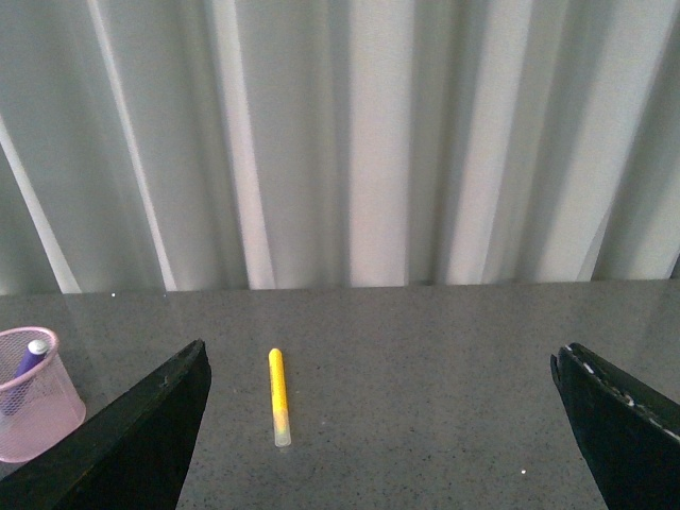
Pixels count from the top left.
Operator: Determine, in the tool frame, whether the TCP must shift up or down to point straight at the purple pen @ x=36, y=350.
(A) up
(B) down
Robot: (B) down
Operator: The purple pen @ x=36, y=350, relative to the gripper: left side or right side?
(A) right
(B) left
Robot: (B) left
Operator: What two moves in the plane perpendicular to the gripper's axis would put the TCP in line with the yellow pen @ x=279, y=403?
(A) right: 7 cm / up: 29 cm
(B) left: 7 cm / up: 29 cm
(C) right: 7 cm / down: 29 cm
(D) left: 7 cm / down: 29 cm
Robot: (D) left: 7 cm / down: 29 cm
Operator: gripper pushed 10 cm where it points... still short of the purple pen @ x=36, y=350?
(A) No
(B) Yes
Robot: (B) Yes
